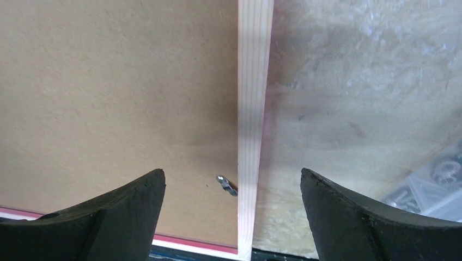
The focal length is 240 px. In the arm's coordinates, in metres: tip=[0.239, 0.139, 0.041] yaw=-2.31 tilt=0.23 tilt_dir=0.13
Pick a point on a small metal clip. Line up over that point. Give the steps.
Small metal clip: pixel (222, 179)
Going straight down, the gripper lands at: (238, 152)
Error right in the picture ~ -0.015 m
Error up in the picture ~ -0.042 m
Picture right, in the arm's axes = (cos(yaw), sin(yaw)) = (cos(-2.31), sin(-2.31)) = (-0.674, -0.739)
Picture up, in the arm's axes = (-sin(yaw), cos(yaw)) = (0.739, -0.674)
Move = error right * picture right + error up * picture up = -0.015 * (-0.674, -0.739) + (-0.042) * (0.739, -0.674) = (-0.021, 0.039) m
Goal = tip + move = (0.239, 0.139) + (-0.021, 0.039) = (0.218, 0.178) m
Distance to move = sqrt((-0.021)**2 + 0.039**2) = 0.044 m
Lined up already (within 0.02 m)? 0.044 >= 0.02, so no
